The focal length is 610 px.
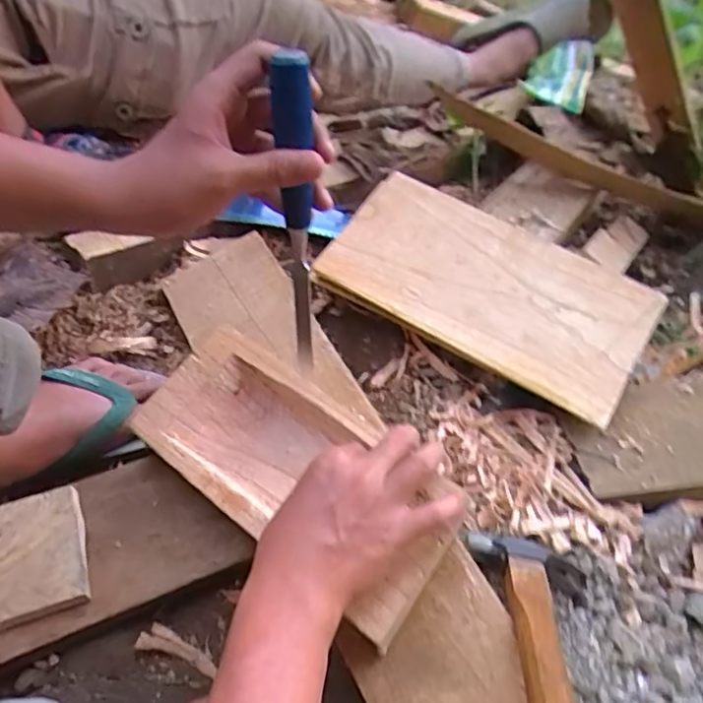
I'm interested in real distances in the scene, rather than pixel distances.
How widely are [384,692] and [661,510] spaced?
299mm

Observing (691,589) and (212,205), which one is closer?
(212,205)

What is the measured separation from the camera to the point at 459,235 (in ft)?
2.179

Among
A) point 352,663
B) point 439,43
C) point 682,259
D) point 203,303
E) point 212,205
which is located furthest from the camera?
point 439,43

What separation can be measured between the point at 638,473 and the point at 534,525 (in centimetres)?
10.9

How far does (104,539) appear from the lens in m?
0.496

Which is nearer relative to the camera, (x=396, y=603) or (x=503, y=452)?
(x=396, y=603)

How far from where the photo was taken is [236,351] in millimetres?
508

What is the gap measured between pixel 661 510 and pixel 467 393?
0.202 metres

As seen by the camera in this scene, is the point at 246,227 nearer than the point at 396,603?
No

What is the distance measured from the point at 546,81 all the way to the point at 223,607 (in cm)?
86.7

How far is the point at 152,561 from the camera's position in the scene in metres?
0.487

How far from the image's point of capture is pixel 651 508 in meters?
0.555

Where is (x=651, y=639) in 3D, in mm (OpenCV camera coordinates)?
(241, 232, 488)

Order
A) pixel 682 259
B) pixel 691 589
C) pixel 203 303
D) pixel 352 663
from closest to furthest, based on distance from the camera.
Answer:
pixel 352 663 < pixel 691 589 < pixel 203 303 < pixel 682 259

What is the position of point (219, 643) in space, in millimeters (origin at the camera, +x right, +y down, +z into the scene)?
(-110, 242, 502)

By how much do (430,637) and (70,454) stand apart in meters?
0.354

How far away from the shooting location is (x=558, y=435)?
1.898 ft

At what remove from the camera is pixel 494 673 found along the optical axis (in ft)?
1.378

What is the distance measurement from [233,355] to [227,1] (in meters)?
0.513

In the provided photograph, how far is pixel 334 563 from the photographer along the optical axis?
0.361 meters

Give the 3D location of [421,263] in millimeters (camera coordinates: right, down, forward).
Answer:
(75, -94, 645)

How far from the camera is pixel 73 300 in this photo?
24.22 inches
